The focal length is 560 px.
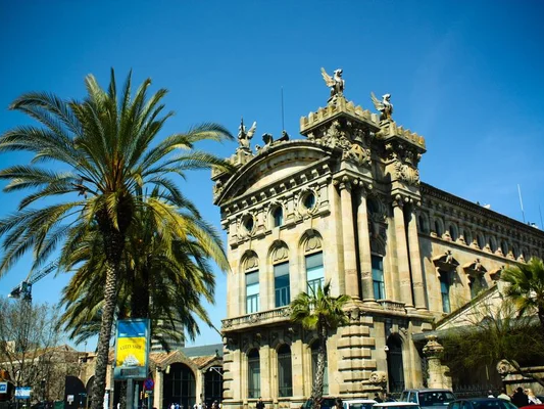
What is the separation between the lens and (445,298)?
39185 millimetres

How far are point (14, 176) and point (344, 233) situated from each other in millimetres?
19069

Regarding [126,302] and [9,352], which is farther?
[9,352]

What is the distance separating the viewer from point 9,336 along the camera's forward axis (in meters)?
46.4

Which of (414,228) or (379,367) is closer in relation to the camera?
(379,367)

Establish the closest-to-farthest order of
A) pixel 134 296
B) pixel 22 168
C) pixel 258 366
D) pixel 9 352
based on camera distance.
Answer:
pixel 22 168
pixel 134 296
pixel 258 366
pixel 9 352

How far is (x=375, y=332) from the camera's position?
103ft

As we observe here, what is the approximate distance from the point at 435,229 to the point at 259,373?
16500 mm

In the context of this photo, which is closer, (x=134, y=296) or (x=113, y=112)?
(x=113, y=112)

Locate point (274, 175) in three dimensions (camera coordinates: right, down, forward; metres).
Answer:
(0.14, -2.03, 38.78)

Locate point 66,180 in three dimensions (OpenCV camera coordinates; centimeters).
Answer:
(-736, -86, 1994)

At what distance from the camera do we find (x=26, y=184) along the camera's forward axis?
19.8 metres

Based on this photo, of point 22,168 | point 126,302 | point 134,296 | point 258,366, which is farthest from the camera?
point 258,366

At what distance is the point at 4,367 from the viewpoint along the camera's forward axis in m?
54.2

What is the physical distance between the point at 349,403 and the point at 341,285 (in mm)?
11554

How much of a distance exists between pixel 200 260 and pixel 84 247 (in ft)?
17.5

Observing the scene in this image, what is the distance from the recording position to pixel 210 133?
2110cm

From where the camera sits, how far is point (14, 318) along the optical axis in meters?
45.9

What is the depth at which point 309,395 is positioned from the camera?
1268 inches

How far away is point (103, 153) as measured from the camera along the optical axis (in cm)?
1939

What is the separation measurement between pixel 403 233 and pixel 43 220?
23242 mm

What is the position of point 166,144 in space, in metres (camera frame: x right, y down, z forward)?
(-3.93, -2.23, 20.78)

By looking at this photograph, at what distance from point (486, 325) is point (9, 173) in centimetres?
2344
